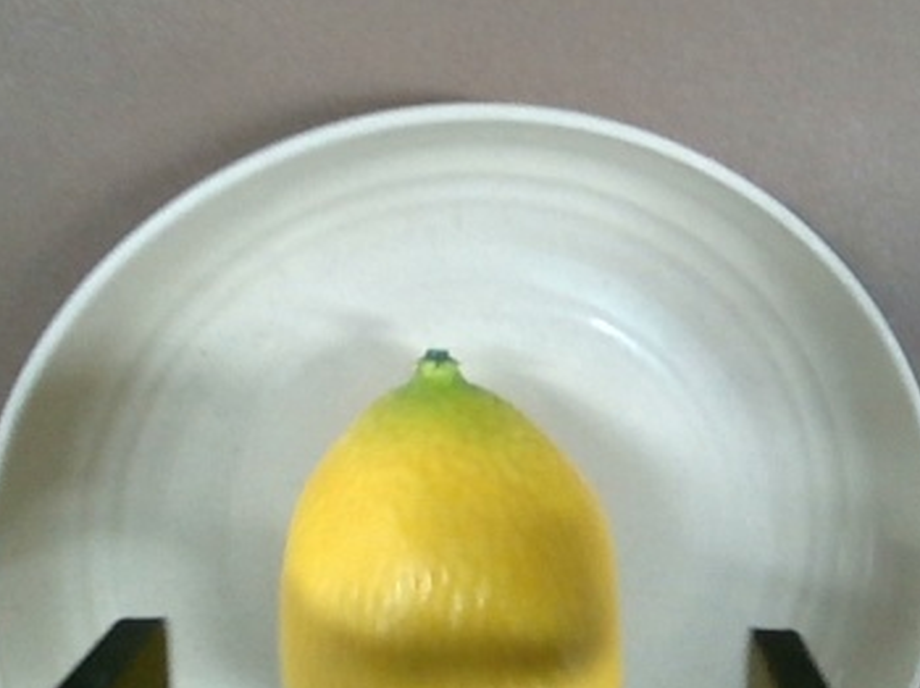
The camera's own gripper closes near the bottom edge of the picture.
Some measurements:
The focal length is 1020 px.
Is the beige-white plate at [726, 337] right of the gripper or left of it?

right

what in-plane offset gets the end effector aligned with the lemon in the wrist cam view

left by 0.1 cm; up by 1.2 cm

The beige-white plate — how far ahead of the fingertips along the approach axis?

5.5 cm

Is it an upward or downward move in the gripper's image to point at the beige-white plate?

up

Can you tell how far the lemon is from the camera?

16.1 cm

